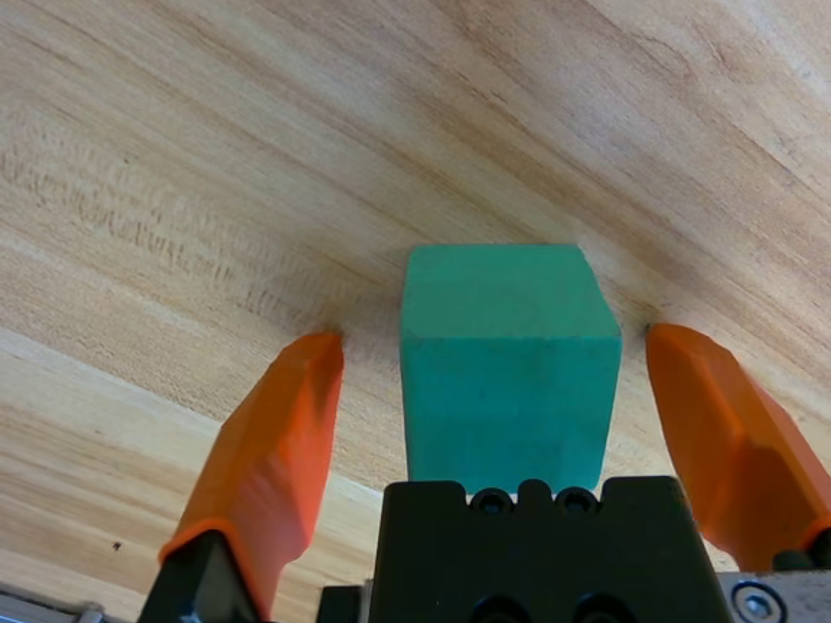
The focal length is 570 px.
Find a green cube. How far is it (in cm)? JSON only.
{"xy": [505, 361], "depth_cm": 9.9}
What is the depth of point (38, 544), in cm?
18.7
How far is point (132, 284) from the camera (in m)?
0.138
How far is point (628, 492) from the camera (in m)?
0.079
